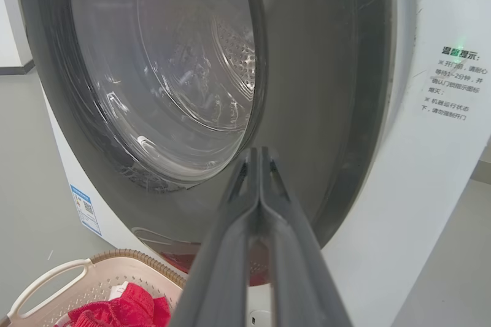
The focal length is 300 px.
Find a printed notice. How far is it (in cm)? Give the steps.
Location: (455, 82)
Opposite edges: (446, 118), (463, 49)
Apparent size = √((463 − 446)² + (118 − 49)²) = 71 px
True size ≈ 4.6 cm
Distance from the camera = focal length × true size ÷ apparent size = 300 × 4.6 ÷ 71 = 19.4 cm
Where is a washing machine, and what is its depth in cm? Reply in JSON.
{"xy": [351, 10], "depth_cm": 13.3}
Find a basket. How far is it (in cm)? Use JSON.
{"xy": [112, 268], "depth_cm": 45.8}
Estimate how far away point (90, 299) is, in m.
0.439
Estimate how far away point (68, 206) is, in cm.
72.5
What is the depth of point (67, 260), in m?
0.595
